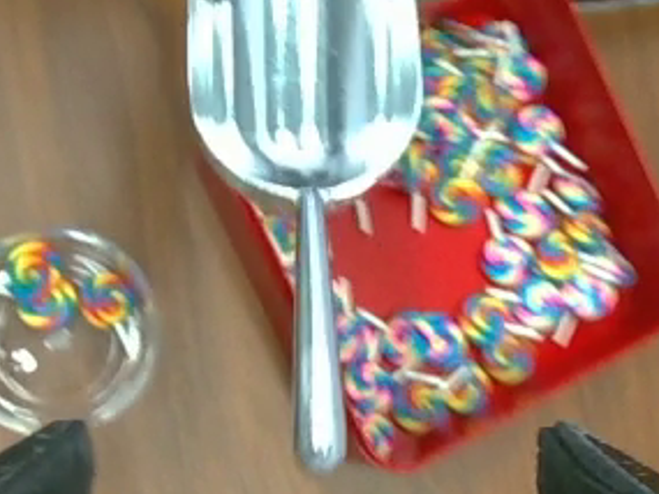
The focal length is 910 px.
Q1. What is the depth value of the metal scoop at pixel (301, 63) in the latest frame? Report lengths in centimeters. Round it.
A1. 24 centimetres

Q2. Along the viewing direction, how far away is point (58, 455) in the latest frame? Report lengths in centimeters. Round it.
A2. 13 centimetres

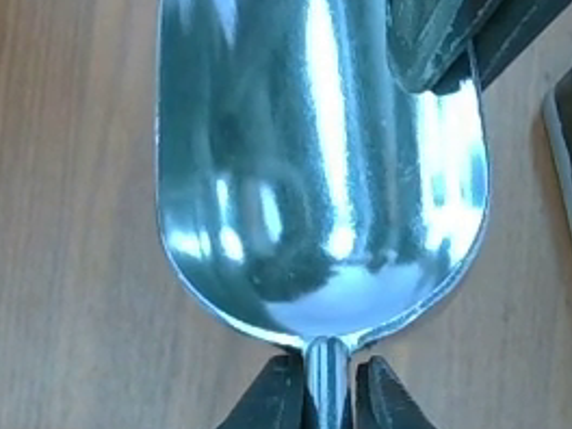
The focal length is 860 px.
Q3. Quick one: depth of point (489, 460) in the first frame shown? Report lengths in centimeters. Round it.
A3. 45 centimetres

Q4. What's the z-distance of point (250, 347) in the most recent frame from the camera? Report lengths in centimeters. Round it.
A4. 37 centimetres

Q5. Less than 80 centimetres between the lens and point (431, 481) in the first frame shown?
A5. Yep

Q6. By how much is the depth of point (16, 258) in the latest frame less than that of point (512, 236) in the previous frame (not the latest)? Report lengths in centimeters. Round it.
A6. 8 centimetres

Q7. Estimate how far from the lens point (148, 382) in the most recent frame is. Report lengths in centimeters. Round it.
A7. 37 centimetres

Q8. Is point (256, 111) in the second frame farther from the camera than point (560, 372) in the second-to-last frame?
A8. Nope

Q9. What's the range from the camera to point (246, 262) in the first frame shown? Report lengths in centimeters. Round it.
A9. 43 centimetres

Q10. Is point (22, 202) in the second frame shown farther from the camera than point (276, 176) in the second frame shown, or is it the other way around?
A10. Point (22, 202) in the second frame shown

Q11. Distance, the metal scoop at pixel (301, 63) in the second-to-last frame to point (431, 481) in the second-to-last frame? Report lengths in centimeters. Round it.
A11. 27 centimetres

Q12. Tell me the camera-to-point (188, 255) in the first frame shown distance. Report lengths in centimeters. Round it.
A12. 43 centimetres

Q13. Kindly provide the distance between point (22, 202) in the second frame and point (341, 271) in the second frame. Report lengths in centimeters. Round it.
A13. 27 centimetres

